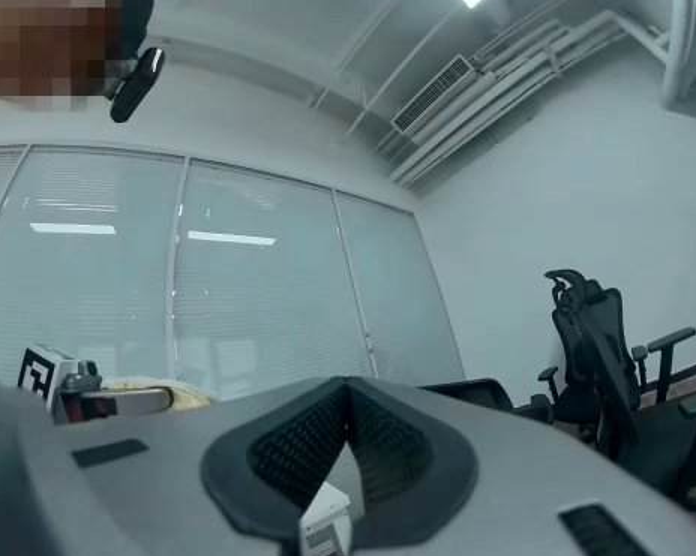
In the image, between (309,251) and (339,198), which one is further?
(339,198)

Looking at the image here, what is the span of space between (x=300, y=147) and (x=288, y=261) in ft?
3.775

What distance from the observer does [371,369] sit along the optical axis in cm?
141.0

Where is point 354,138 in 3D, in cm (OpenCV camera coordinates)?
(7.2, -163.0, 239.3)

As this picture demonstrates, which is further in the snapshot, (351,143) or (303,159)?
(351,143)

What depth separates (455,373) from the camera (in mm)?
1867

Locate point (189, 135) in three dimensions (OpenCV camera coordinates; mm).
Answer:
(-1124, -997, 1254)

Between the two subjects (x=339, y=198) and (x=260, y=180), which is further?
(x=339, y=198)

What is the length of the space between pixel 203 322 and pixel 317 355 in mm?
627

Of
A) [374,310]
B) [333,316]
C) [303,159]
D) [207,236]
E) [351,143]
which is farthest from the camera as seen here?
[351,143]

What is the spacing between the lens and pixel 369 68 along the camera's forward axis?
1.762 metres

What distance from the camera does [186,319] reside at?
3.087ft

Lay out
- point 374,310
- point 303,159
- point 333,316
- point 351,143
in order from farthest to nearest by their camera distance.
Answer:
1. point 351,143
2. point 303,159
3. point 374,310
4. point 333,316

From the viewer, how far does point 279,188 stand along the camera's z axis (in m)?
1.549

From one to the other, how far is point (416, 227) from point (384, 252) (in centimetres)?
74.9

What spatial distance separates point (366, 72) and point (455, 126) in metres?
1.053

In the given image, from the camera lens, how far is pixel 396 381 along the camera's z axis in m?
1.480

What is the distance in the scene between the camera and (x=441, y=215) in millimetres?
2455

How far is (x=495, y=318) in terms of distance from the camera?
1.885 m

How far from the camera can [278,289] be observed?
1268 millimetres

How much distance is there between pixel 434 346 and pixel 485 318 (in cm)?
62.2

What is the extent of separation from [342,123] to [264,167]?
1461 mm

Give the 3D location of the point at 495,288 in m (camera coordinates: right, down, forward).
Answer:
(1.393, 0.105, 1.911)
